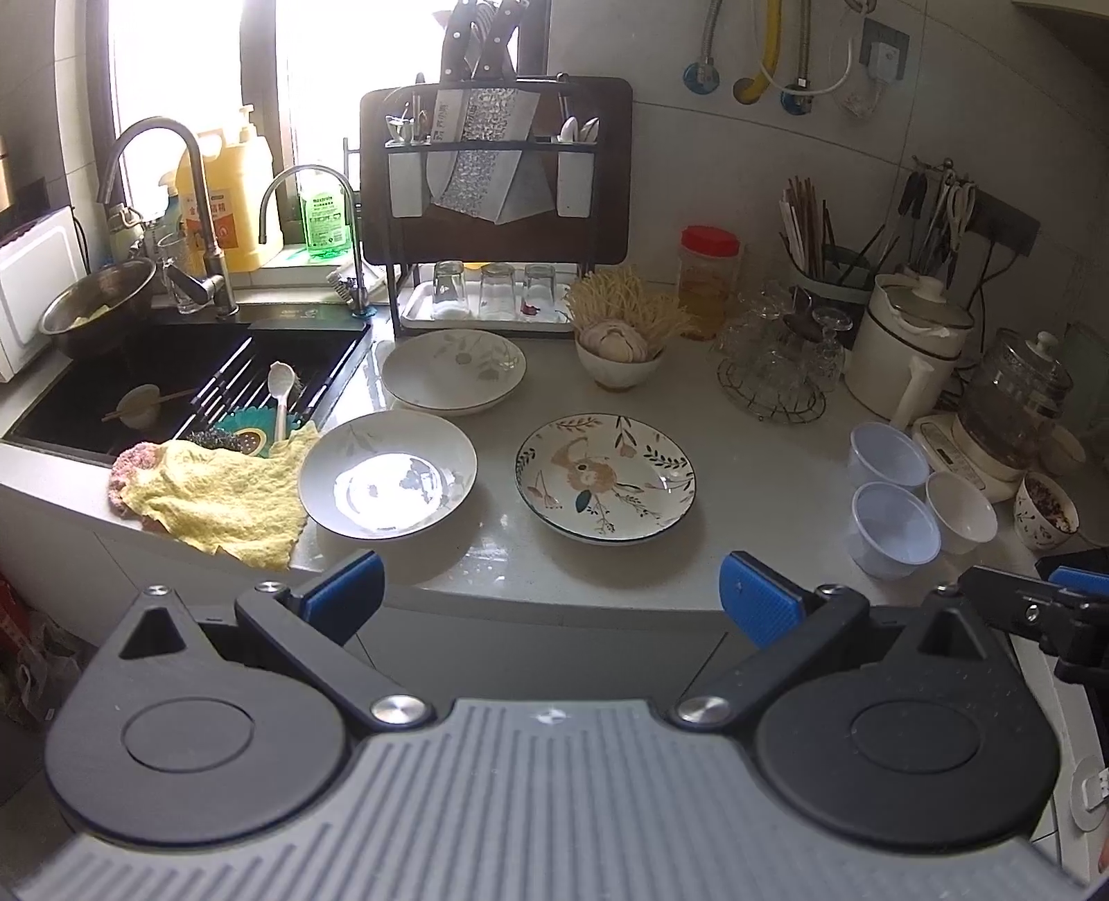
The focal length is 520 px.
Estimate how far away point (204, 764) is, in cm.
4.1
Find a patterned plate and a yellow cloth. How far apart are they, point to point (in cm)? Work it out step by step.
Patterned plate: at (605, 479), depth ≈ 54.0 cm
Yellow cloth: at (215, 503), depth ≈ 46.9 cm
Gap across the image ≈ 41.5 cm
Depth gap = 54.0 − 46.9 = 7.1 cm
Straight-line distance = √(gap across the image² + depth gap²) = √(41.5² + 7.1²) = 42.1 cm
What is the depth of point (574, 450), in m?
0.570
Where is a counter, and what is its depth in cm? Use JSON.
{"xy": [749, 451], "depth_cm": 60.0}
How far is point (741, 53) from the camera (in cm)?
57.9
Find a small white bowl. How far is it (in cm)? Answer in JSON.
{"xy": [961, 503], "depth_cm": 50.9}
